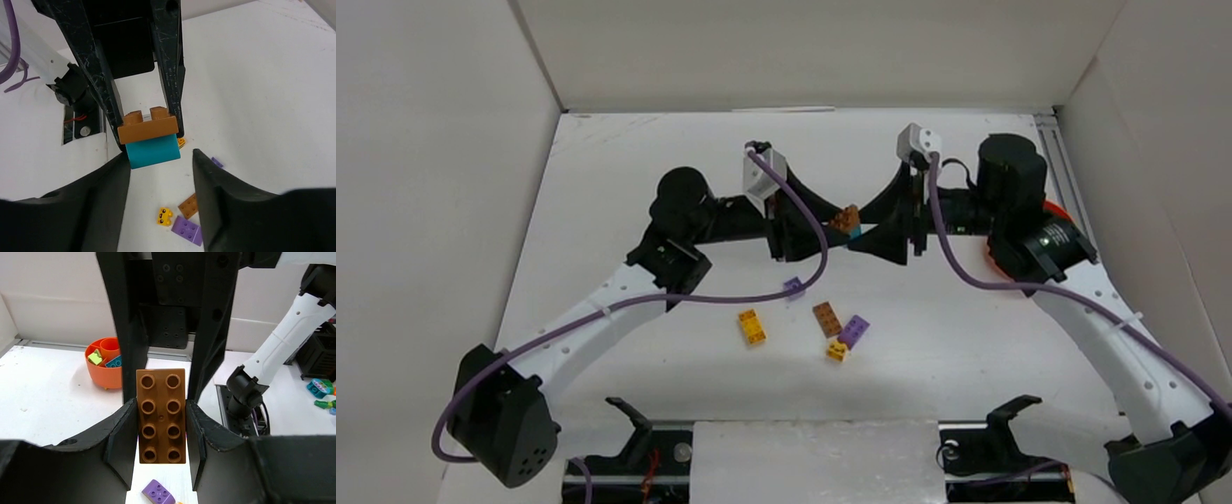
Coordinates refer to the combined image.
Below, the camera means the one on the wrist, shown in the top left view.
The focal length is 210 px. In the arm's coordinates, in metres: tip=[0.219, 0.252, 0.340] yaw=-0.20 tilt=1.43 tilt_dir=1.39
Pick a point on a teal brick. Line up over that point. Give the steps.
Teal brick: at (151, 150)
Going straight down, the gripper lands at: (161, 154)
Offset right in the picture ≈ -0.001 m
Offset up in the picture ≈ -0.008 m
Picture right, in the arm's axes = (cos(yaw), sin(yaw)) = (cos(-0.20), sin(-0.20)) = (0.980, -0.199)
Picture up, in the arm's axes = (-sin(yaw), cos(yaw)) = (0.199, 0.980)
Move = offset right × picture right + offset up × picture up = -0.001 × (0.980, -0.199) + (-0.008) × (0.199, 0.980) = (-0.003, -0.008) m
Goal = tip + move = (0.219, 0.252) + (-0.003, -0.008) = (0.216, 0.244) m
Length of the move = √((-0.003)² + (-0.008)²) = 0.009 m
Lined up before moving (within 0.02 m)? 0.009 < 0.02, so yes
